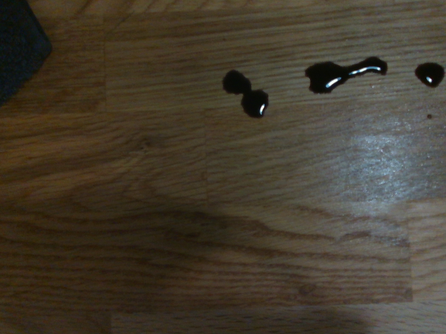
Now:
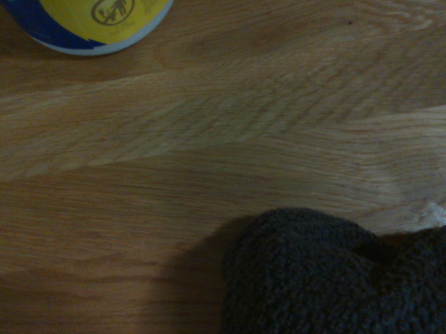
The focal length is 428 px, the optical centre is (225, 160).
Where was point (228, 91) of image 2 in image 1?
out of view
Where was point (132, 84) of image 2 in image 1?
out of view
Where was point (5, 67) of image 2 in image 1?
out of view
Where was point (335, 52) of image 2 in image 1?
out of view
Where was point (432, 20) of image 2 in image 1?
out of view
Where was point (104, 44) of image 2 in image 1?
out of view
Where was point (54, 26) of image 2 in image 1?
out of view
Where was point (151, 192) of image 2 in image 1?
out of view
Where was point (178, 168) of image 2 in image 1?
out of view
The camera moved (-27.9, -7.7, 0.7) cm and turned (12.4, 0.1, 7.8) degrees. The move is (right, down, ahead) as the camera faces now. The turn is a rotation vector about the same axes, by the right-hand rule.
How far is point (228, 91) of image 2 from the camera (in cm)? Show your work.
Same point in image 1: out of view, so can't triangulate
Estimated depth ~ 23.7 cm
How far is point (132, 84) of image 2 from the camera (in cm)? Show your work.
Same point in image 1: out of view, so can't triangulate
Estimated depth ~ 23.9 cm
